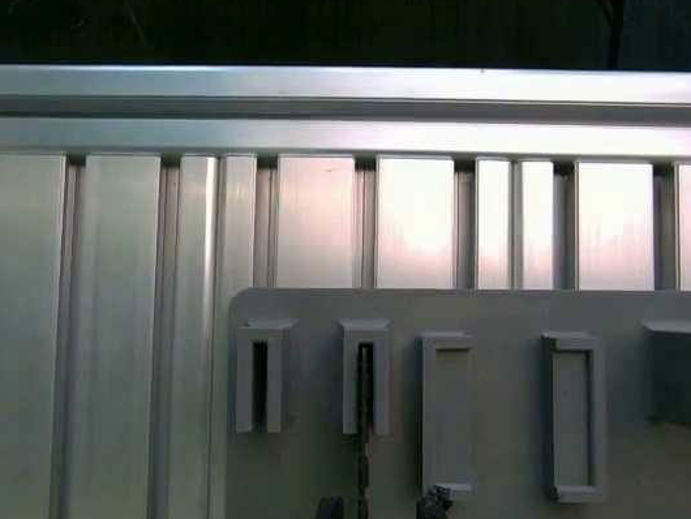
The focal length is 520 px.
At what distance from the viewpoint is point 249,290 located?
0.650ft

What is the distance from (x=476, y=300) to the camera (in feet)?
0.649

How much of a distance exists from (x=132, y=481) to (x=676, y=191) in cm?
24.6

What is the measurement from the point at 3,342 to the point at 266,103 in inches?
5.63

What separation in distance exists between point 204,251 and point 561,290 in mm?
140

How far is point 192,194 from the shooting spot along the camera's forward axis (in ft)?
0.681

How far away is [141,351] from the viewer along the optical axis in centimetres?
20.1

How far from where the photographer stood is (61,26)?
3.425 ft

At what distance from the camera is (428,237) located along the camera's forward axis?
207 mm

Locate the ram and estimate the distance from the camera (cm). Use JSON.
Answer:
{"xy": [364, 423], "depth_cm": 17.4}

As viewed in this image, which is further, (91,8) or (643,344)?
(91,8)

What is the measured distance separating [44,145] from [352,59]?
0.913 meters

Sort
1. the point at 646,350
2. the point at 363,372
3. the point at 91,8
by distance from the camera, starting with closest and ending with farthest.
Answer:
the point at 363,372 → the point at 646,350 → the point at 91,8

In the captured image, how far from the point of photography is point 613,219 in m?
0.209

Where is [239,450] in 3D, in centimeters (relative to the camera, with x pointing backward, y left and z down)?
(-19.3, 4.1, 7.3)

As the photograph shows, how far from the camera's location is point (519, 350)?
0.197 metres

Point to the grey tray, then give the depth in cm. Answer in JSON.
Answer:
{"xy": [644, 513], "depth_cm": 19.3}

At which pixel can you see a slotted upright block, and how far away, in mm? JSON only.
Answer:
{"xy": [367, 378], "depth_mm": 179}

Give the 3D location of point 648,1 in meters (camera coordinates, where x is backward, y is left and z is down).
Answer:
(-1.070, -0.608, -0.516)

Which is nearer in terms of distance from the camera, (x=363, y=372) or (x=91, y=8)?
(x=363, y=372)
